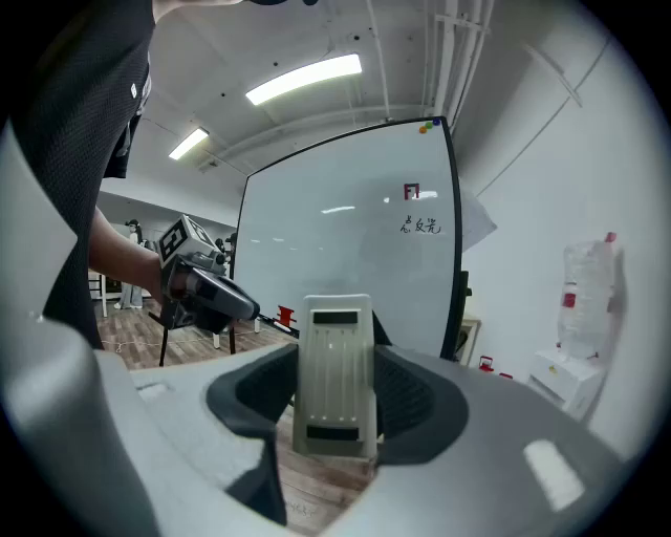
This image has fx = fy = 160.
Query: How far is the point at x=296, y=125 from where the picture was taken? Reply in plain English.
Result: Relative to the camera, the point at x=296, y=125 sits at a depth of 210.8 centimeters.
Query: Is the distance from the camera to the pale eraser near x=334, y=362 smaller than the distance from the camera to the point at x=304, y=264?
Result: yep
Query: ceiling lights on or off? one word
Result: On
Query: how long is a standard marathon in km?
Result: A standard marathon is about 42.2 km long.
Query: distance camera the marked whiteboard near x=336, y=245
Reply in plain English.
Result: Relative to the camera, the marked whiteboard near x=336, y=245 sits at a depth of 60.3 centimeters.
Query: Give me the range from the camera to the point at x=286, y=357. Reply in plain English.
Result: The distance between the lens and the point at x=286, y=357 is 8.1 centimeters.
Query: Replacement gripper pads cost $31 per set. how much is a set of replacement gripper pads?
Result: A set of replacement gripper pads costs $31.
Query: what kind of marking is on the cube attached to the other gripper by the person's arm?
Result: black and white square fiducial-style markers
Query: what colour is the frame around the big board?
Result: black
